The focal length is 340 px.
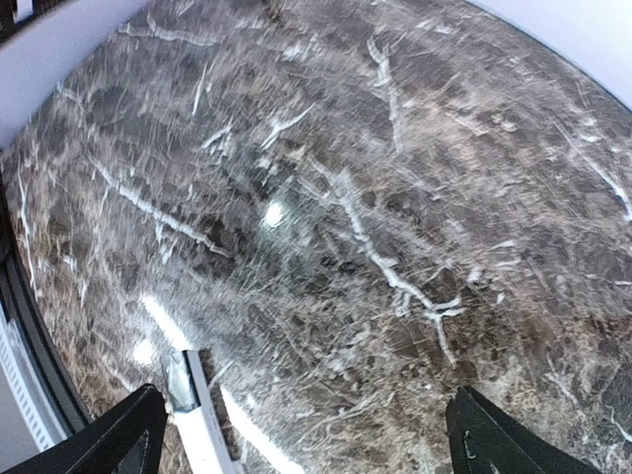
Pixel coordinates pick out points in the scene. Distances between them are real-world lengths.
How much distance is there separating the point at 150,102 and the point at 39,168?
9.08 inches

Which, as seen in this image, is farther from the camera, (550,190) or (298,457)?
(550,190)

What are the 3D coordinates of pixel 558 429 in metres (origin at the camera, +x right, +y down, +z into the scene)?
(0.220, 0.167, 0.206)

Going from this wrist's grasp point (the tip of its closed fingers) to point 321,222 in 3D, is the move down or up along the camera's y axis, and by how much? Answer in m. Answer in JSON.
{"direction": "up", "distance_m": 0.065}

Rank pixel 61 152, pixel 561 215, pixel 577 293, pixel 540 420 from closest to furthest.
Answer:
pixel 540 420 < pixel 577 293 < pixel 561 215 < pixel 61 152

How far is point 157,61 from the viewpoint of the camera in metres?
0.42

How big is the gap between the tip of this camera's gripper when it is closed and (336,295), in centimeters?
18.8

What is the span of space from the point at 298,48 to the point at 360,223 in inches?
9.54

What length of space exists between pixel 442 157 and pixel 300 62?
0.20m

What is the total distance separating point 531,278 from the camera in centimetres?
25.1

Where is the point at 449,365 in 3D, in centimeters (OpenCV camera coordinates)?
(11.6, 10.4, 24.5)

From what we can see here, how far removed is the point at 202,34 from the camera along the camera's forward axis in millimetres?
424

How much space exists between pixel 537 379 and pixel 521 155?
21.2 centimetres

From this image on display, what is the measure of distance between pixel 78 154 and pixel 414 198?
44.5cm

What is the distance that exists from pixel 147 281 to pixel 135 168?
0.14 m

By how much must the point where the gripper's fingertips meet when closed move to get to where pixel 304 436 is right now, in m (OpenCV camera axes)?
(-0.002, 0.113, 0.155)

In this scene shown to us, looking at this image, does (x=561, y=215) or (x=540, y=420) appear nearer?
(x=540, y=420)

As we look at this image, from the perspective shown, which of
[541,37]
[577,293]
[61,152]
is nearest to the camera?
[577,293]

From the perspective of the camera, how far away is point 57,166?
0.41m

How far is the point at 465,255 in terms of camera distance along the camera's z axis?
0.883 ft

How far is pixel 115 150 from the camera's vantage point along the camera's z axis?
0.38 metres

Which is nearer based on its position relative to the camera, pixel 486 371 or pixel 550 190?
pixel 486 371

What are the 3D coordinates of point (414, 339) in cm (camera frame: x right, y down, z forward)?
(8.7, 8.2, 25.7)

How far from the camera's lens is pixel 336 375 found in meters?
0.26

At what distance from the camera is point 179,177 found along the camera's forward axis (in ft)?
1.14

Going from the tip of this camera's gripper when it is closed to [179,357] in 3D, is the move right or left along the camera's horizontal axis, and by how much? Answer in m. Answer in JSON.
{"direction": "left", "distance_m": 0.111}

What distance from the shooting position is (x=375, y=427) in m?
0.24
